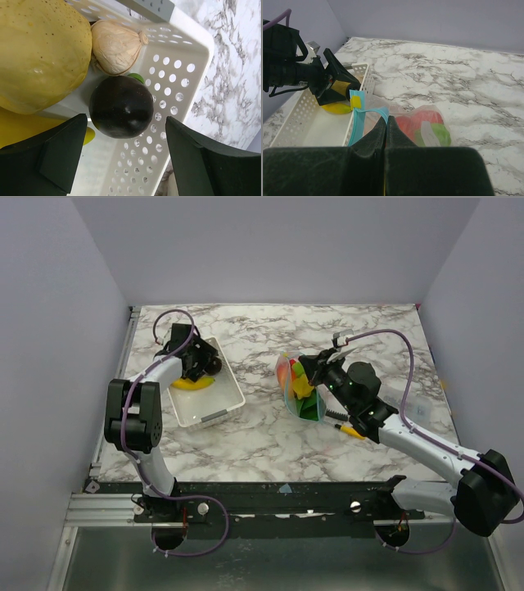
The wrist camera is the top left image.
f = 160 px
1. To pick up the dark eggplant at x=120, y=106, how wide is it across? I need it in centimetres. No need to be exact. Number only.
6
2. In three-dimensional space, how far apart are the white basket at x=175, y=77 and the beige bulb at x=116, y=46? I need it in centimetres. No need to be exact. Number only.
7
3. depth from camera for the dark eggplant at x=120, y=106
I need it in centimetres. No need to be exact. Number only.
13
4. For this photo, is the beige bulb at x=116, y=46 or the white basket at x=175, y=77 closer to the camera?
beige bulb
